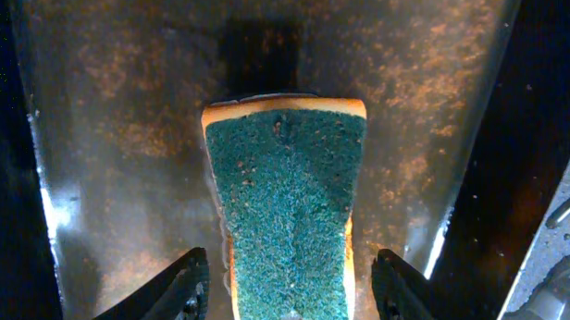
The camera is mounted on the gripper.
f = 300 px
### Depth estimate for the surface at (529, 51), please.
10.5cm.

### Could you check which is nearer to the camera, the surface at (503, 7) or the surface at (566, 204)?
The surface at (503, 7).

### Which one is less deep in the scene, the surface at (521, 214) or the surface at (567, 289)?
The surface at (521, 214).

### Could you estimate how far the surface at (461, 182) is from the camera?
13.2cm.

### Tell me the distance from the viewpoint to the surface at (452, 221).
13.7cm.

